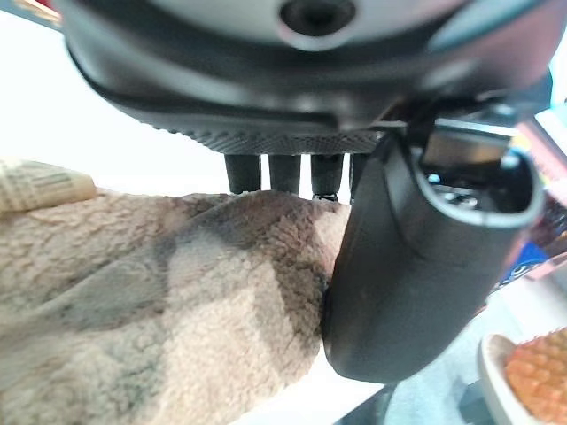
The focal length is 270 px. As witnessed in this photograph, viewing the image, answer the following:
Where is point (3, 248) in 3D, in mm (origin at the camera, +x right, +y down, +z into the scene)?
(-94, 8, 85)

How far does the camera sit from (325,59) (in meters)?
0.046

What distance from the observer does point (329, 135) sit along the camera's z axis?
0.071 metres

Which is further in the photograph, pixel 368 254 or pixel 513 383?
pixel 513 383

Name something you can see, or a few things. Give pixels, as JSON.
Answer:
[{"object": "cloth", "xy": [159, 301]}]

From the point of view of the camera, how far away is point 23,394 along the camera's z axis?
71 mm

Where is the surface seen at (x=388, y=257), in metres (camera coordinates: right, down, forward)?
(0.021, 0.008, 0.062)

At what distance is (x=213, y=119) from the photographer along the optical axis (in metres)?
0.061

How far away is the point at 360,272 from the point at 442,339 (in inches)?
1.18

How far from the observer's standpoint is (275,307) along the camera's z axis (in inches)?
3.33

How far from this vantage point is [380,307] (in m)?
0.068

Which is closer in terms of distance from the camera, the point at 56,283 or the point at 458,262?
the point at 458,262

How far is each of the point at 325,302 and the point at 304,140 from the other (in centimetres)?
4.9

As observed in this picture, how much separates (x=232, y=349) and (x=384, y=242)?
5.9 centimetres

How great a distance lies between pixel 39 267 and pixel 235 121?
0.276 feet

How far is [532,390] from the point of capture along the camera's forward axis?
290 mm

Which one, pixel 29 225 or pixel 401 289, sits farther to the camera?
pixel 29 225

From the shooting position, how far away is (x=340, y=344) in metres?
0.080
